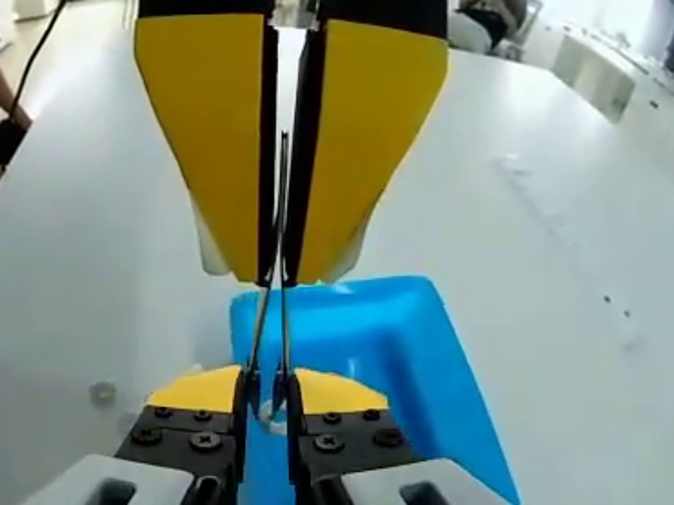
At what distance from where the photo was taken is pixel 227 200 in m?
0.06

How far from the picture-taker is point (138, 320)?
226 mm

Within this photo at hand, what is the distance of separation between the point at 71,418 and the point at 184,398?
6.10 inches

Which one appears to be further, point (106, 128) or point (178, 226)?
point (106, 128)

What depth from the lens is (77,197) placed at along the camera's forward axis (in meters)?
0.28

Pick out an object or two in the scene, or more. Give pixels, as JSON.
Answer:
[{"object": "thin tweezers", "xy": [258, 331]}]

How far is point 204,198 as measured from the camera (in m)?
0.06

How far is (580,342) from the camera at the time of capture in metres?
0.29

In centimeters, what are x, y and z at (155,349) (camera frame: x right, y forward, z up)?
(-11.0, 21.6, -6.4)

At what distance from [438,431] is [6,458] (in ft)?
0.83

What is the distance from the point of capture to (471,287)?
1.015ft

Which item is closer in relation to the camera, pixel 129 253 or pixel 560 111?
pixel 129 253

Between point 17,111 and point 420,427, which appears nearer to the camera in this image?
point 420,427

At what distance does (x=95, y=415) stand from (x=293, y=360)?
0.411ft

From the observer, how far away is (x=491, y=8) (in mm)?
1792

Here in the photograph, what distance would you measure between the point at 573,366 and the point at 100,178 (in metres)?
0.45

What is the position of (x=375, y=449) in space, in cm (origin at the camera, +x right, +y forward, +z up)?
(0.9, 7.4, -4.2)

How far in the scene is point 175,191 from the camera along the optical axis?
1.020 feet
